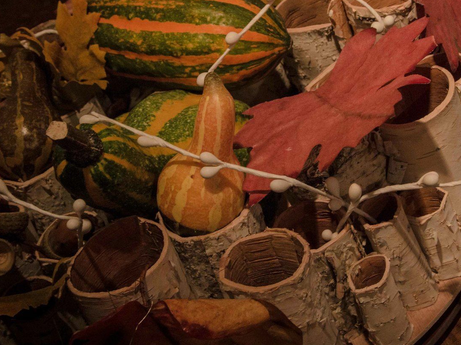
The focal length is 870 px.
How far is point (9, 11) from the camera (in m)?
0.83
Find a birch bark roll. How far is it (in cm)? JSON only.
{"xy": [437, 145], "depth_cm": 54.6}
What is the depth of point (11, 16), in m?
0.84
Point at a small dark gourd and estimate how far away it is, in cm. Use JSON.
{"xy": [23, 119], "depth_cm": 62.3}
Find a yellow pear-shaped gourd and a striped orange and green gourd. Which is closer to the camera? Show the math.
Yellow pear-shaped gourd: at (186, 178), depth ≈ 54.0 cm
Striped orange and green gourd: at (184, 32), depth ≈ 63.0 cm
Depths: 54.0 < 63.0
Closer: yellow pear-shaped gourd
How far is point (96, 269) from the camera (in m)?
0.56
